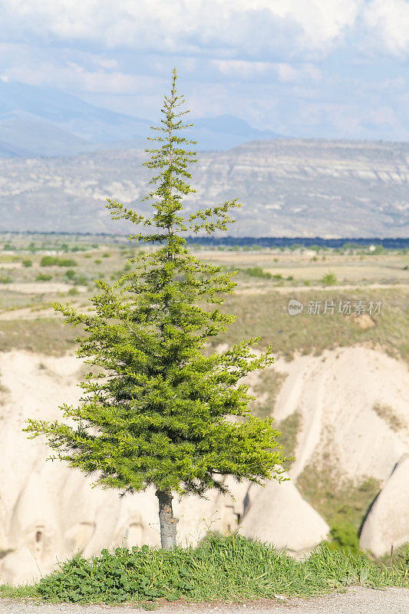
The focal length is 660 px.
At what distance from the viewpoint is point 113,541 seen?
41125mm

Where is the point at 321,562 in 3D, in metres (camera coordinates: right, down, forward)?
(3.33, 7.31, 18.83)

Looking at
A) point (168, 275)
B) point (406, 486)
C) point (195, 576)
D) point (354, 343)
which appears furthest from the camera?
point (354, 343)

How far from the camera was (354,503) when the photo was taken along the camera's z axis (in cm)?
4412

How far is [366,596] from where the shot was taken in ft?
56.3

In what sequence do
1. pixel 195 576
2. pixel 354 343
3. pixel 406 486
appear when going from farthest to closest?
pixel 354 343, pixel 406 486, pixel 195 576

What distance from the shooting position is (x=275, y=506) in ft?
138

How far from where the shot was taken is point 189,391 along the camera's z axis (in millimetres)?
20203

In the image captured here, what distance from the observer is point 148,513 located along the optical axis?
4259cm

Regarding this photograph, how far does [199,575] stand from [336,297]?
154ft

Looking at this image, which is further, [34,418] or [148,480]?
[34,418]

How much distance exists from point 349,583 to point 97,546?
26878 millimetres

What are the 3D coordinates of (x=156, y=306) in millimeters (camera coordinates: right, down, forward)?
(-1588, -13, 21656)

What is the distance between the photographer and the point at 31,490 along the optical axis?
4419 centimetres

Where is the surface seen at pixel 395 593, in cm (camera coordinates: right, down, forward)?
(504, 756, 1741)

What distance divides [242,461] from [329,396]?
3376cm

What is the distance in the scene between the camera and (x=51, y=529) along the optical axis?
142 ft

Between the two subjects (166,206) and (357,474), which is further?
(357,474)

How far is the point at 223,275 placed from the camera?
845 inches

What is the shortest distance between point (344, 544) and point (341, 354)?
17.3 metres

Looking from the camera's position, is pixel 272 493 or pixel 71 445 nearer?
pixel 71 445

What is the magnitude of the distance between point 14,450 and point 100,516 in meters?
8.09

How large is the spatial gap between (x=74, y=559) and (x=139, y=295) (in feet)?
26.8
